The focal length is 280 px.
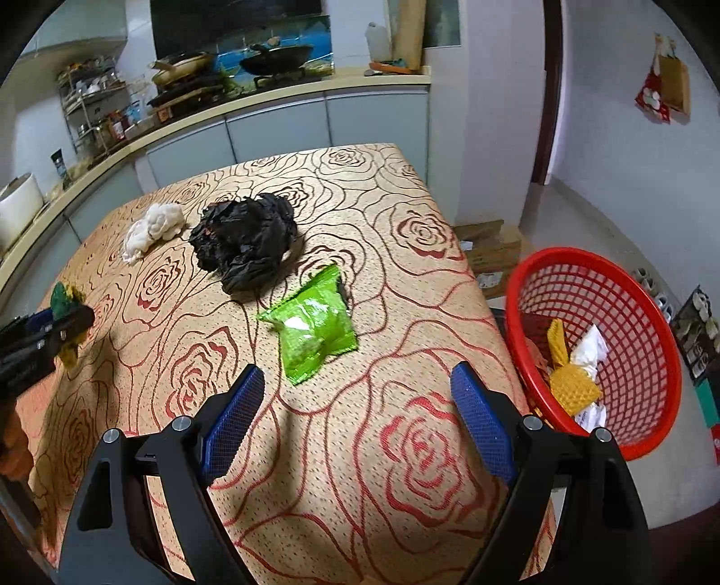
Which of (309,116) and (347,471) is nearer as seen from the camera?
(347,471)

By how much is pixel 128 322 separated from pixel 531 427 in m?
0.292

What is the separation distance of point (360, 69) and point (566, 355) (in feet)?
5.019

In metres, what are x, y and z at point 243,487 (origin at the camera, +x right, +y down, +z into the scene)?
(-0.058, 0.098, 0.107)

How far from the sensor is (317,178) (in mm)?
333

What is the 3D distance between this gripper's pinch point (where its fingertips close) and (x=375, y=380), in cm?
2.2

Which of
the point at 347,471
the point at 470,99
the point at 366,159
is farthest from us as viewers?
the point at 470,99

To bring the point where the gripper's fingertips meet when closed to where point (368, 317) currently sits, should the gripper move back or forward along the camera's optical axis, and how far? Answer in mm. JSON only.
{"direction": "forward", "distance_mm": 48}

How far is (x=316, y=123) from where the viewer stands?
0.842 meters

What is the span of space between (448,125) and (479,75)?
0.238 meters

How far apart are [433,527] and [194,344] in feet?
0.609

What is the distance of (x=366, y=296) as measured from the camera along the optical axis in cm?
19.0

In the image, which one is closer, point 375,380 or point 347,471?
point 347,471

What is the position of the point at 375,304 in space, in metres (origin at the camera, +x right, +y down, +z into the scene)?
(0.012, 0.006, 0.184)

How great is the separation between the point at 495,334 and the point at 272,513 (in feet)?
0.533

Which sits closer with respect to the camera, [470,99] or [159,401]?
[159,401]

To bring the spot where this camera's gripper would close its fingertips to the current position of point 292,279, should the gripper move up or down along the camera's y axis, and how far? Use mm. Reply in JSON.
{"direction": "up", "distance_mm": 48}

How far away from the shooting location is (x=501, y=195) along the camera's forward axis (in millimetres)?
880

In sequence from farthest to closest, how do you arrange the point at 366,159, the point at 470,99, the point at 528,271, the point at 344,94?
1. the point at 344,94
2. the point at 470,99
3. the point at 366,159
4. the point at 528,271

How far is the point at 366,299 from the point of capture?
0.188 m

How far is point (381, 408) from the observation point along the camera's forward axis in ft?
0.443

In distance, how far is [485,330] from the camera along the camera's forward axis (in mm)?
161

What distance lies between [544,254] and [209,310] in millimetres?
292

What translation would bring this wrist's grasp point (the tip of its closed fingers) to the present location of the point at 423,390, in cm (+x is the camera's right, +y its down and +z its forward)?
(3.4, 1.5, 1.1)

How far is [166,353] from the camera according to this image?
0.548 ft

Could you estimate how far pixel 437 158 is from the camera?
3.100 ft

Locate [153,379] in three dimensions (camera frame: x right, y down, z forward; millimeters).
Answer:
(-145, 60, 151)
